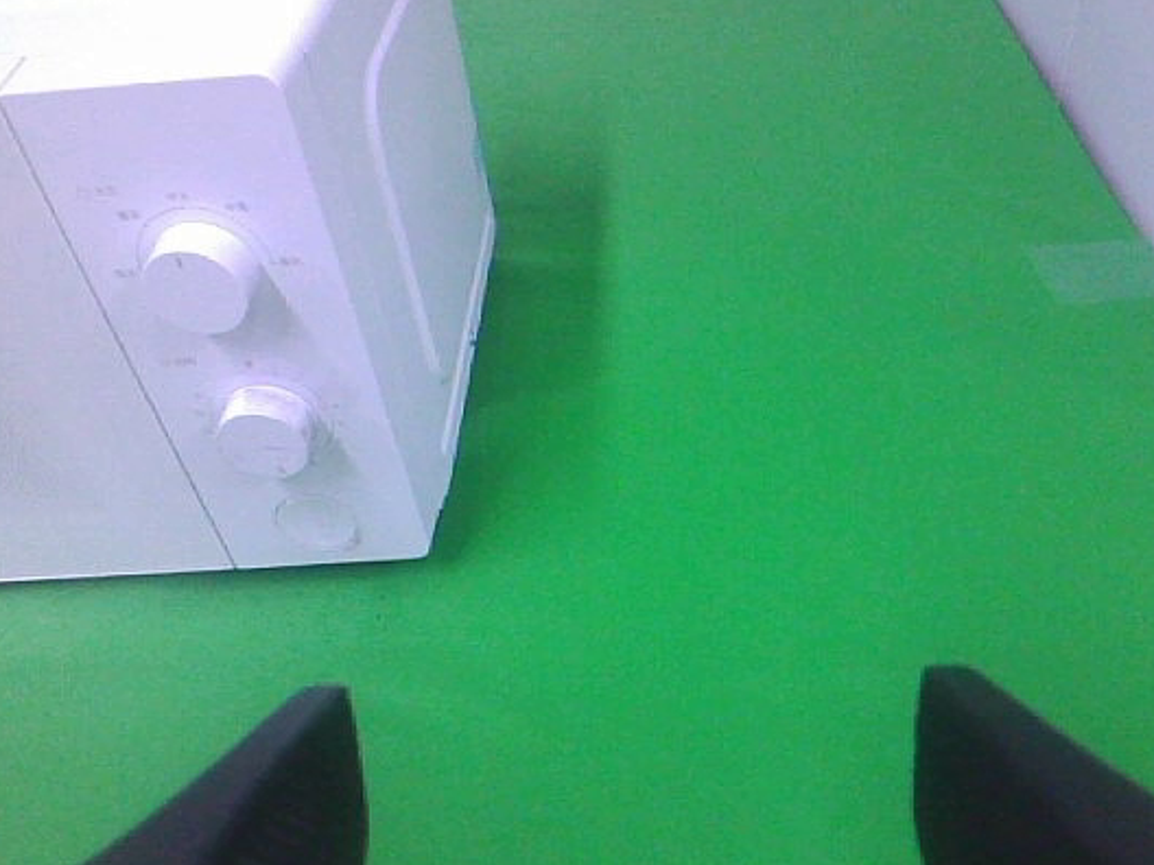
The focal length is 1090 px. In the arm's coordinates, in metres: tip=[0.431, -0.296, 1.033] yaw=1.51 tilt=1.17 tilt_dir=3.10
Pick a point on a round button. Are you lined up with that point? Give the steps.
Round button: at (204, 271)
Spot straight below the gripper: below the picture
Gap right in the picture ≈ -0.137 m
Gap up in the picture ≈ 0.247 m
Picture right, in the arm's axes = (cos(yaw), sin(yaw)) = (cos(1.51), sin(1.51)) = (0.061, 0.998)
Picture up, in the arm's axes = (-sin(yaw), cos(yaw)) = (-0.998, 0.061)
Move = gap right × picture right + gap up × picture up = -0.137 × (0.061, 0.998) + 0.247 × (-0.998, 0.061) = (-0.255, -0.122) m
New position = tip + move = (0.431, -0.296) + (-0.255, -0.122) = (0.176, -0.418) m
Distance to move = √((-0.255)² + (-0.122)²) = 0.283 m
Lined up (within 0.02 m)? 0.283 ≥ 0.02, so no
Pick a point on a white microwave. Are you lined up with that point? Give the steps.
White microwave: at (208, 206)
Spot straight below the gripper: below the picture
Gap right in the picture ≈ -0.134 m
Gap up in the picture ≈ 0.257 m
Picture right, in the arm's axes = (cos(yaw), sin(yaw)) = (cos(1.51), sin(1.51)) = (0.061, 0.998)
Picture up, in the arm's axes = (-sin(yaw), cos(yaw)) = (-0.998, 0.061)
Move = gap right × picture right + gap up × picture up = -0.134 × (0.061, 0.998) + 0.257 × (-0.998, 0.061) = (-0.265, -0.118) m
New position = tip + move = (0.431, -0.296) + (-0.265, -0.118) = (0.166, -0.414) m
Distance to move = √((-0.265)² + (-0.118)²) = 0.290 m
Lined up (within 0.02 m)? 0.290 ≥ 0.02, so no
